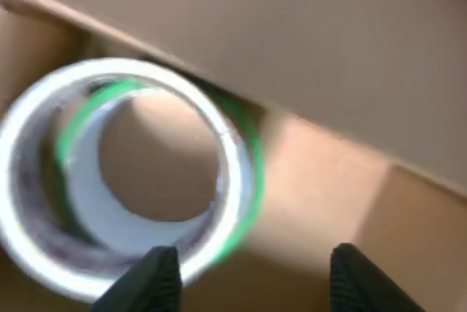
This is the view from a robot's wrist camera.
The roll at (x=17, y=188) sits 16cm from the camera.
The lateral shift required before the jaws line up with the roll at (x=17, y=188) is 9cm to the left.
